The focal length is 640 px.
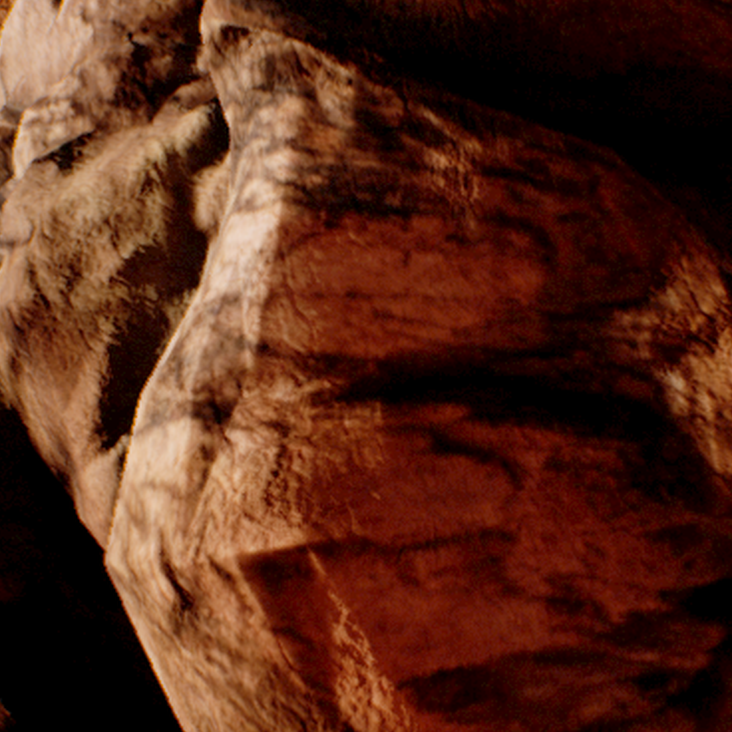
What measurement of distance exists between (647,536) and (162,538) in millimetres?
3081

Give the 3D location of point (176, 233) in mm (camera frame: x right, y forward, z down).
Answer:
(-1773, 6433, -1216)

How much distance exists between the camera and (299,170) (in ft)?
15.8

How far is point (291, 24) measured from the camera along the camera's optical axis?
536cm

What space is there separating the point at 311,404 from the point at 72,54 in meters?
7.77

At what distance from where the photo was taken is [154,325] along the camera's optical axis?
6183mm

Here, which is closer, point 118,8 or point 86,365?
point 86,365

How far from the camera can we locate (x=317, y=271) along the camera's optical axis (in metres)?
4.39

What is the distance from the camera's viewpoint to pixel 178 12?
8272 millimetres

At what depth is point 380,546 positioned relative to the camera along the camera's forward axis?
3.29 metres

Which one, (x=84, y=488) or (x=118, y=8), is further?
(x=118, y=8)

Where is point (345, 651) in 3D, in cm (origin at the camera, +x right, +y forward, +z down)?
(-10, 310, 145)

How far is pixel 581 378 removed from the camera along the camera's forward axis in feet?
15.1

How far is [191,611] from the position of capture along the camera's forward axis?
3337mm

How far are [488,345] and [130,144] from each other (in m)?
4.87

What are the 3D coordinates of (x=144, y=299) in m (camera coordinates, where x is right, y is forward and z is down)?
(-2.02, 6.23, -0.58)

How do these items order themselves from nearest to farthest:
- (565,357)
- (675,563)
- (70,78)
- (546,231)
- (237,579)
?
(237,579), (675,563), (565,357), (546,231), (70,78)

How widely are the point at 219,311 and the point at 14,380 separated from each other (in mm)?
3809

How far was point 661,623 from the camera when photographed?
3740mm

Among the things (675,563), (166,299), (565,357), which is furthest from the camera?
(166,299)

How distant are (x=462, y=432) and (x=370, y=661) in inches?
61.7

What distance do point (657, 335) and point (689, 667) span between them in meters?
2.41

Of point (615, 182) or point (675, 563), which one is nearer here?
point (675, 563)
